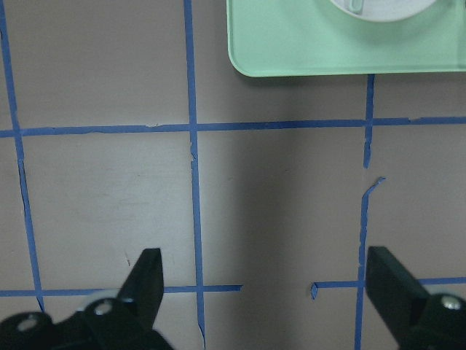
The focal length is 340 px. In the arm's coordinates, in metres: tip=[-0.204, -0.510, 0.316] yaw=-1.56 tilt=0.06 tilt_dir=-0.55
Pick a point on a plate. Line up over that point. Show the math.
Plate: pixel (398, 12)
Where the gripper would land: (244, 166)
Gap right in the image ≈ 0.203 m
Gap up in the image ≈ 0.200 m
Image right, in the arm's axes = (cos(yaw), sin(yaw)) = (cos(-1.56), sin(-1.56)) = (0.011, -1.000)
Image up, in the arm's axes = (-sin(yaw), cos(yaw)) = (1.000, 0.011)
Move = gap right * image right + gap up * image up = 0.203 * (0.011, -1.000) + 0.200 * (1.000, 0.011) = (0.202, -0.201) m
Target = tip + move = (-0.204, -0.510) + (0.202, -0.201) = (-0.002, -0.711) m
Distance to move = sqrt(0.202^2 + (-0.201)^2) = 0.285 m
Lined up before moving (within 0.02 m)? 0.285 >= 0.02, so no
